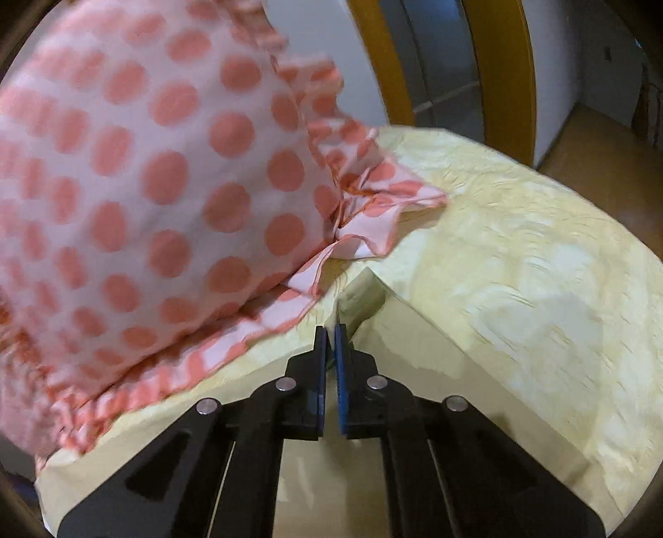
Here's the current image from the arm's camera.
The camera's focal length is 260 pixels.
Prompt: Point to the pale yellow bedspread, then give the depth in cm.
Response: (518, 269), 9.8 centimetres

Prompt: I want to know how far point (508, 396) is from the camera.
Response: 7.2 centimetres

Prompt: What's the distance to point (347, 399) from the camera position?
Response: 6.9 centimetres

